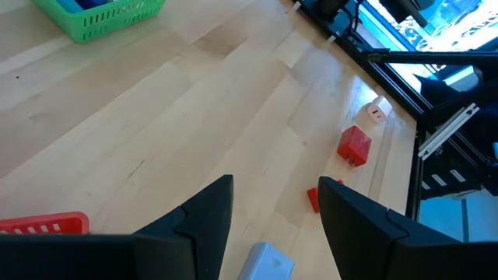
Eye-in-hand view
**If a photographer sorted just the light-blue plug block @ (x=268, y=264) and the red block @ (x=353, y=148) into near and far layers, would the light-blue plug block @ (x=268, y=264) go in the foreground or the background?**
the foreground

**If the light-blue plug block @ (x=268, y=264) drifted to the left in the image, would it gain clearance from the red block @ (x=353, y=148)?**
yes

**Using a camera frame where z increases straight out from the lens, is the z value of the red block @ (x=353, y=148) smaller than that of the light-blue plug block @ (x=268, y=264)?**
no

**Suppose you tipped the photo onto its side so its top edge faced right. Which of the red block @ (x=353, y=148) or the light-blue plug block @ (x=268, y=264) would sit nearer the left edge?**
the light-blue plug block

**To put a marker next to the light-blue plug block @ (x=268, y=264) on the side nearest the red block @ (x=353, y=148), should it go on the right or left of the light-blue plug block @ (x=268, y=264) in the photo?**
right

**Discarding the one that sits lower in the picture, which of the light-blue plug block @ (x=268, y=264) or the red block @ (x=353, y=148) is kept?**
the red block

